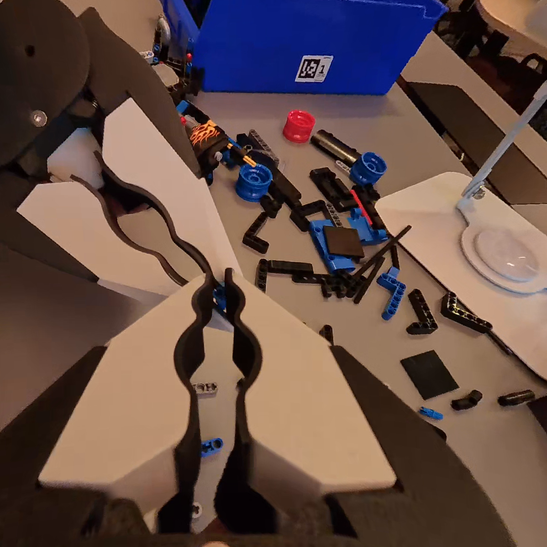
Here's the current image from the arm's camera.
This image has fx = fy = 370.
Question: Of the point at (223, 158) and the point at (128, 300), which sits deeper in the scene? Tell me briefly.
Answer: I'd go with the point at (223, 158).

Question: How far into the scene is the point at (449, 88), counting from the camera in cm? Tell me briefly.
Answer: Depth: 62.9 centimeters.

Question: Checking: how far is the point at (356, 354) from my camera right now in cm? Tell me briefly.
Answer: About 28.2 centimeters from the camera.

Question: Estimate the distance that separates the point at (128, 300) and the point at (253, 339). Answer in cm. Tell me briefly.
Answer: Around 18.4 centimeters, point to point.

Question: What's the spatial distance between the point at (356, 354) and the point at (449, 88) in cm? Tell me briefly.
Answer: Straight line: 51.8 centimeters.

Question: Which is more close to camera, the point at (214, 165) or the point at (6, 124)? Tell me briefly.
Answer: The point at (6, 124) sits closer.

